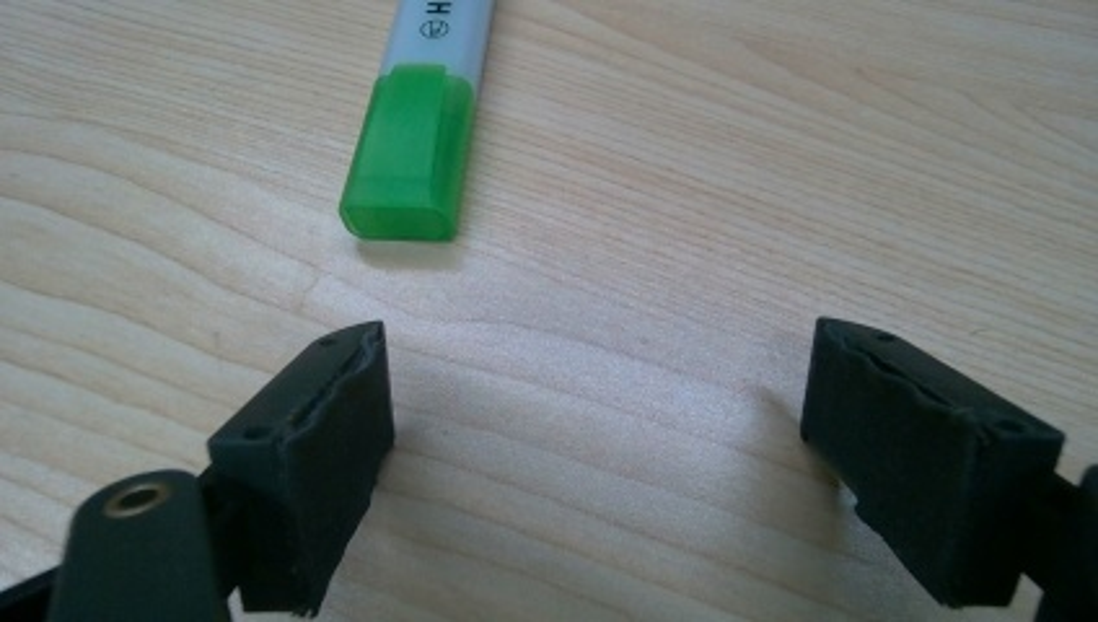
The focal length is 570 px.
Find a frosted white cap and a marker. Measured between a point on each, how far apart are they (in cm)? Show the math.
Frosted white cap: pixel (441, 29), depth ≈ 14.2 cm
Marker: pixel (402, 190), depth ≈ 11.7 cm
Difference across the image ≈ 4.6 cm
Depth difference = 14.2 − 11.7 = 2.5 cm
Straight-line distance = √(difference across the image² + depth difference²) = √(4.6² + 2.5²) = 5.2 cm
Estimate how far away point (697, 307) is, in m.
0.120
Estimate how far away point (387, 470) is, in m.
0.103
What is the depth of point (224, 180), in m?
0.136
